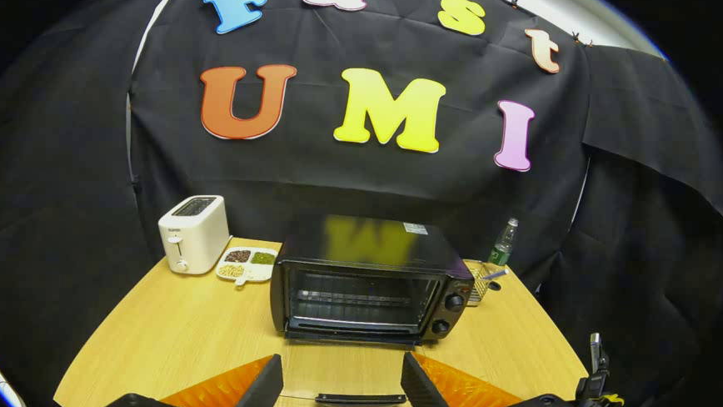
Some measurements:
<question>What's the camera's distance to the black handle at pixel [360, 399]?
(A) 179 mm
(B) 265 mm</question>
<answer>B</answer>
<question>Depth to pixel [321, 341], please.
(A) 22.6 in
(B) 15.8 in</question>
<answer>B</answer>
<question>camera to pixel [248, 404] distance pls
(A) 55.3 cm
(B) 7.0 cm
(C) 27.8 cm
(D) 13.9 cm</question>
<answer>B</answer>
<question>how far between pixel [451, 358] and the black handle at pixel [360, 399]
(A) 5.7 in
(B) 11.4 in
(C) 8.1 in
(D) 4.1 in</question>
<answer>C</answer>
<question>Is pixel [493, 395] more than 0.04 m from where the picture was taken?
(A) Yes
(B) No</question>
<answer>A</answer>
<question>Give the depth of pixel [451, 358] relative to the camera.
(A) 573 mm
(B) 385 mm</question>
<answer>B</answer>
